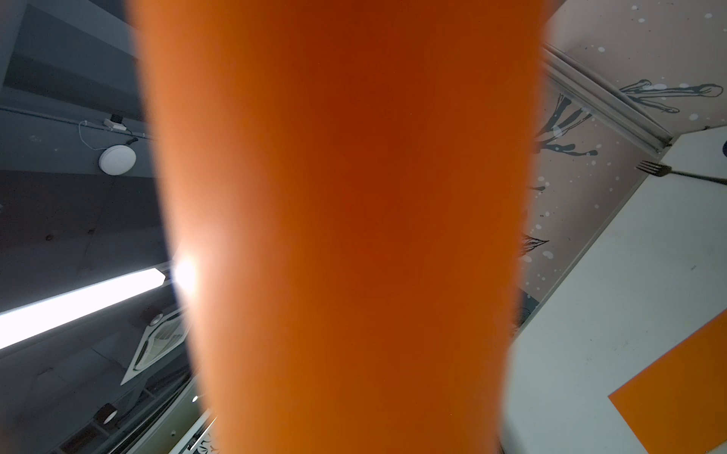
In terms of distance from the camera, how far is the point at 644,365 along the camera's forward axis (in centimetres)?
38.0

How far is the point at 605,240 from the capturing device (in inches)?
22.44

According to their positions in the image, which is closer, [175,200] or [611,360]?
[175,200]

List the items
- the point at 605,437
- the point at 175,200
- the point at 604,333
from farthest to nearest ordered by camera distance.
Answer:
1. the point at 604,333
2. the point at 605,437
3. the point at 175,200

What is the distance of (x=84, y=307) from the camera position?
545mm

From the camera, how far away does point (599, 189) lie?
65.4 centimetres

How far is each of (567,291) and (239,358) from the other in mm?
723

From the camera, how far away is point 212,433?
0.249 feet

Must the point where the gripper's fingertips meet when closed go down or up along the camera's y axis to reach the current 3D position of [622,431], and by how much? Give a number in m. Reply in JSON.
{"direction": "down", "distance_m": 0.223}

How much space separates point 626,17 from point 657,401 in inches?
23.57

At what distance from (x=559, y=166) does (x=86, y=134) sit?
258.6cm

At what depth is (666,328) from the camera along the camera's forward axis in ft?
1.252

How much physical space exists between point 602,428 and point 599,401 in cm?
3.6

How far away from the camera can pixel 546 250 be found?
68.7cm

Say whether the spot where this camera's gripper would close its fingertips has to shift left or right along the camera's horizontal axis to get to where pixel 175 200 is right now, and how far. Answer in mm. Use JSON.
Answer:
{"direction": "left", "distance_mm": 60}

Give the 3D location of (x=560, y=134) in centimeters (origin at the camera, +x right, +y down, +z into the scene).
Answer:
(50.1, -21.3, 65.4)

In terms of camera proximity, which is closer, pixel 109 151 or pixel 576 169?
pixel 576 169

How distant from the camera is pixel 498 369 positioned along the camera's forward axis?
7.2 centimetres

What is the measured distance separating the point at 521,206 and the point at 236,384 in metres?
0.100

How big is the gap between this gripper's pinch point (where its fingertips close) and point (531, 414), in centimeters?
59.0

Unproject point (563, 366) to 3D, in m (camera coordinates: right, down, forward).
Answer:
(0.383, 0.255, 0.490)

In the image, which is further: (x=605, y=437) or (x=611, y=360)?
(x=611, y=360)

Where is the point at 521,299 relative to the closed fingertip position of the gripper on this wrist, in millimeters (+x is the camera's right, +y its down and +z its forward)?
(435, 146, 614)

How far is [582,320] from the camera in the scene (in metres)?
0.510

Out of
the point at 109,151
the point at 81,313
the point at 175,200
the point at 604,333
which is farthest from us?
the point at 109,151

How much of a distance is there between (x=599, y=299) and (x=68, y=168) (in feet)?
8.993

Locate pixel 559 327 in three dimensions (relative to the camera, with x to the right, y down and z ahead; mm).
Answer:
(418, 208, 547)
